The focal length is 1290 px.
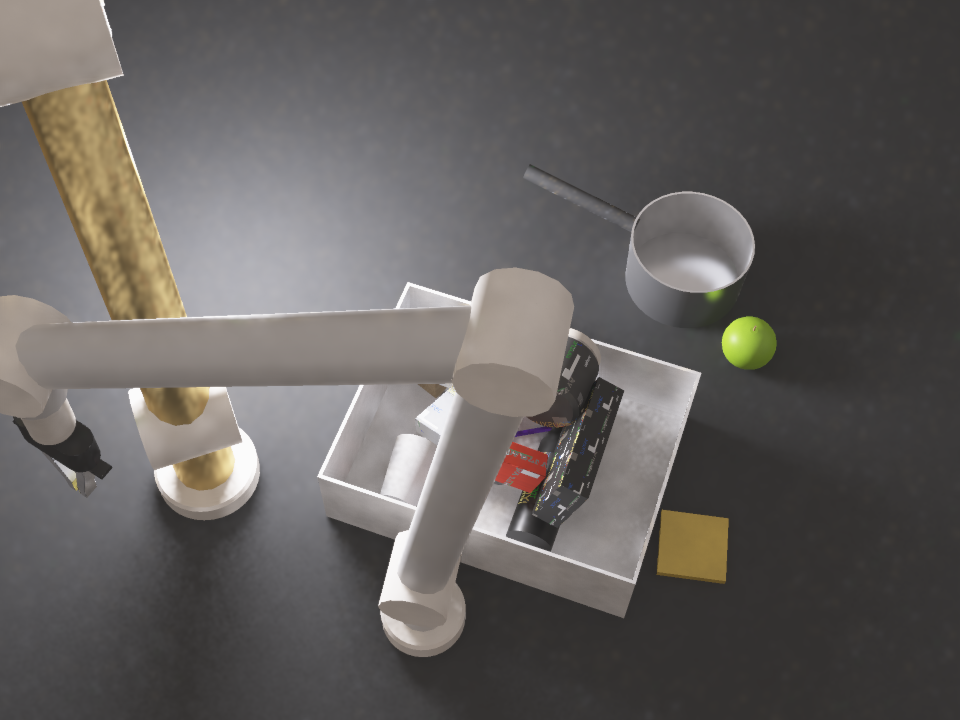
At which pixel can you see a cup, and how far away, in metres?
(408,468), 1.623 metres

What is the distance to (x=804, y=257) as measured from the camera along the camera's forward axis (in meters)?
1.87

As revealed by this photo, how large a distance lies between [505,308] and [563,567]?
641 millimetres

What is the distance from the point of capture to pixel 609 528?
5.417ft

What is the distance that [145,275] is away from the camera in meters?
1.30

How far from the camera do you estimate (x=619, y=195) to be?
1.92 metres

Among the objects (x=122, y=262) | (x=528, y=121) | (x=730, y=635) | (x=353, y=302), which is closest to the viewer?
(x=122, y=262)

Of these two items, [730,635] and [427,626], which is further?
[730,635]

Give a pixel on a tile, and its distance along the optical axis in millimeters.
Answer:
(693, 546), 1633 millimeters

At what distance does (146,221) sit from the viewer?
50.00 inches

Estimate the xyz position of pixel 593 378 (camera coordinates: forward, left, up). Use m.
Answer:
(1.614, -0.142, -0.023)

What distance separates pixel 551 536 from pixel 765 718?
1.092ft

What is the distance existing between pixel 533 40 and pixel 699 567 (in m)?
0.92

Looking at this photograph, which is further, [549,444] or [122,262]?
[549,444]

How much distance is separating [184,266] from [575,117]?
64.0cm

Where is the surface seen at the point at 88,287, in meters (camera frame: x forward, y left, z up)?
(1.829, 0.557, 0.103)

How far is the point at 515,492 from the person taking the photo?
1.68 m

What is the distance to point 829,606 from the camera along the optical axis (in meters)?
1.60

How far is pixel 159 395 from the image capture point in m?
1.45
